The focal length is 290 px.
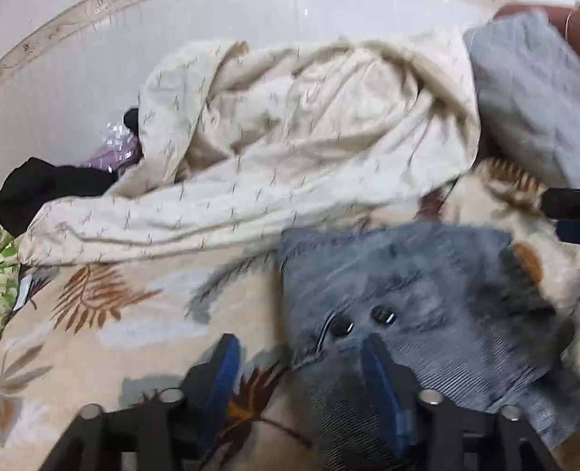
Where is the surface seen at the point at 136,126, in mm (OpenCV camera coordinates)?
(-248, -182, 400)

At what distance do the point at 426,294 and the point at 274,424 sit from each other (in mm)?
137

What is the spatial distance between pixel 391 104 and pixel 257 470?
20.43 inches

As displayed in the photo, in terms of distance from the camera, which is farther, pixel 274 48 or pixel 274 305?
pixel 274 48

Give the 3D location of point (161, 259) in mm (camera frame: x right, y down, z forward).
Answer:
(-159, 27, 333)

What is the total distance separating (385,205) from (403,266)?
6.90 inches

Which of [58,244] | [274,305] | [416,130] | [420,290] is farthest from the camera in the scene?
[416,130]

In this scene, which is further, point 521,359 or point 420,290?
point 420,290

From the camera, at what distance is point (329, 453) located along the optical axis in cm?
11.2

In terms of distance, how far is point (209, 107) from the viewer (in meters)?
0.419

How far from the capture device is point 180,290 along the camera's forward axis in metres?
0.286

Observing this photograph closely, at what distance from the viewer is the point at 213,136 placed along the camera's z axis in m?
0.407

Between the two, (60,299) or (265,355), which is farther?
(60,299)

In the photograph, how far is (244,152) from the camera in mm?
418

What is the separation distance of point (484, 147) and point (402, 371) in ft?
1.783

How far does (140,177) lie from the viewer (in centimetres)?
36.5

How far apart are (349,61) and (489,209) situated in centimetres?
34.2

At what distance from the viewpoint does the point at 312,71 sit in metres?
0.447

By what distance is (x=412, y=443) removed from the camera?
0.179 ft

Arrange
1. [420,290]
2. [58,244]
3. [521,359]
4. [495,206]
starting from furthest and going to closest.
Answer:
[495,206], [58,244], [420,290], [521,359]

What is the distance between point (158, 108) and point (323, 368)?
0.392 m

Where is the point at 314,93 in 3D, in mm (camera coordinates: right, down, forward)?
(38, -233, 431)

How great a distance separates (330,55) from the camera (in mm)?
451
